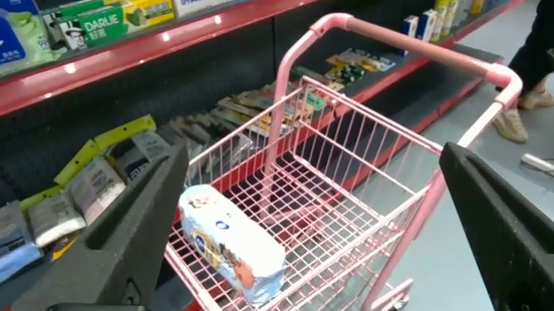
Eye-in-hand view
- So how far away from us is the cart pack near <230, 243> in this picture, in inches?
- 20.5 in
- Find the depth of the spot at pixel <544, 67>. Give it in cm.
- 150.2 cm
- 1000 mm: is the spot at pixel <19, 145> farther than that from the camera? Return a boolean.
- False
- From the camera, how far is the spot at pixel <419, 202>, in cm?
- 51.0 cm
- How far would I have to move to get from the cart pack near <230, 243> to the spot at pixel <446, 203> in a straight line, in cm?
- 113.7 cm
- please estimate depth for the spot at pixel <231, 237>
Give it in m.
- 0.527 m
